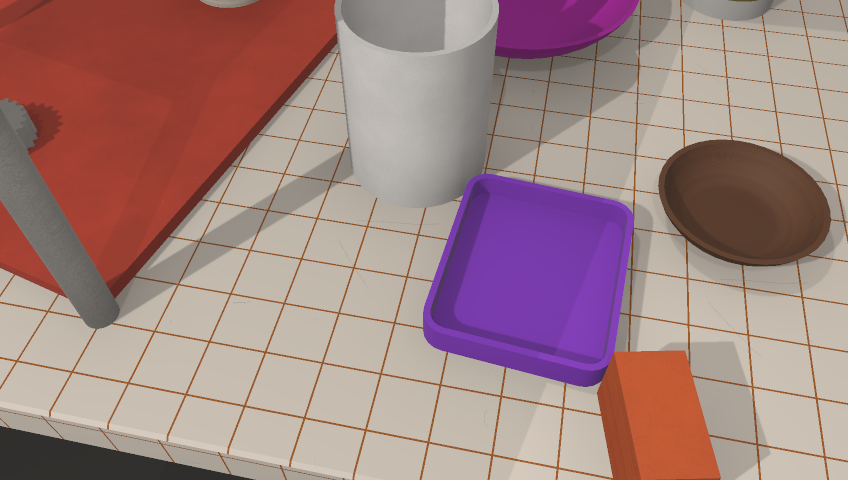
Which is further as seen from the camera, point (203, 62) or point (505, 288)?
point (203, 62)

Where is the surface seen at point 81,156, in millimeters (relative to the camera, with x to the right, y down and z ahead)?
(-190, -46, 402)

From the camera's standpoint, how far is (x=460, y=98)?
33.8 cm

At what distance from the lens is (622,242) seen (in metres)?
0.36

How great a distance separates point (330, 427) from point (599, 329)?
13.2 cm

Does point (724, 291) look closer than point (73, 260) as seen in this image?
No

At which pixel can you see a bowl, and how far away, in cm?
(743, 203), 38.8 cm

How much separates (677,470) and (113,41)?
413 millimetres

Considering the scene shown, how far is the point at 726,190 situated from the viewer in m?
0.39

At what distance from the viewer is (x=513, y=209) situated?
1.266 ft

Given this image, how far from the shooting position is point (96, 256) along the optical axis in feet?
1.18

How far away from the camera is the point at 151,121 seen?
0.42 meters

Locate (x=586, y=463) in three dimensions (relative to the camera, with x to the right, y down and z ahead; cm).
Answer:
(6.8, 9.4, 30.3)

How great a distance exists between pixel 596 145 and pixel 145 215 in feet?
0.83

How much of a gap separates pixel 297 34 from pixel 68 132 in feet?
0.50

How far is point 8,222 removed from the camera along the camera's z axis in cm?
37.3

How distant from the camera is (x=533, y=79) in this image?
0.46m

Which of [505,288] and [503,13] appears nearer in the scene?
[505,288]
